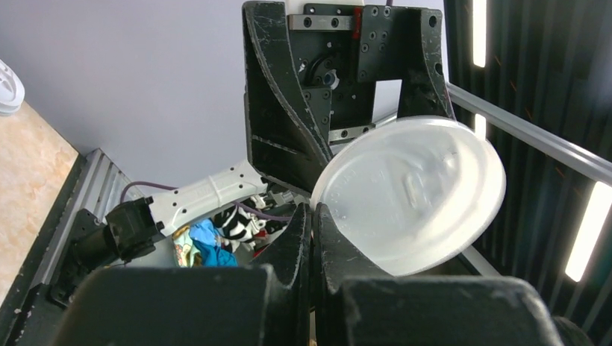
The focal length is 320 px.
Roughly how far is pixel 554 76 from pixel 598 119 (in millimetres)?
368

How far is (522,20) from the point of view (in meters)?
2.066

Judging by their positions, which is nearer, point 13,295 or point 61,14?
point 13,295

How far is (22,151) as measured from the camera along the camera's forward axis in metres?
0.544

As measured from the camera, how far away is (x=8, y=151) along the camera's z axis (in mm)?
517

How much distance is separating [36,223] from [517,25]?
267.4 centimetres

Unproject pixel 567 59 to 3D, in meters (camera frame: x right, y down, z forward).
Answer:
(1.596, -0.694, 1.904)

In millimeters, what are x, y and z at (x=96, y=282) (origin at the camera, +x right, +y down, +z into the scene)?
(-22, 11, 34)

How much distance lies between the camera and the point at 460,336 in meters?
0.029

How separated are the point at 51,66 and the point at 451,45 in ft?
9.615

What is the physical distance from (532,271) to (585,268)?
32.74 inches

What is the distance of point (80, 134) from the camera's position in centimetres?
74.6

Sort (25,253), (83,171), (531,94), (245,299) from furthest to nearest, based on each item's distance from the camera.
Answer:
1. (531,94)
2. (83,171)
3. (25,253)
4. (245,299)

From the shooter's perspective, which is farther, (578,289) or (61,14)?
(578,289)

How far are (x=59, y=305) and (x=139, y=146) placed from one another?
43.0 centimetres

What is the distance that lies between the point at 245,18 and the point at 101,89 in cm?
68.8

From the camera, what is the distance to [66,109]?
2.325 feet

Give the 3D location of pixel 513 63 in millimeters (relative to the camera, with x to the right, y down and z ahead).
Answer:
(1501, -795, 2267)

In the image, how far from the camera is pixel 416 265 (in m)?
0.180

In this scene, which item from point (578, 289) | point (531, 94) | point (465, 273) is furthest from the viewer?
point (465, 273)

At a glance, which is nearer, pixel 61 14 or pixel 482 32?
pixel 61 14

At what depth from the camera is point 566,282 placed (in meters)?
2.886

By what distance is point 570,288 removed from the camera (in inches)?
113.16
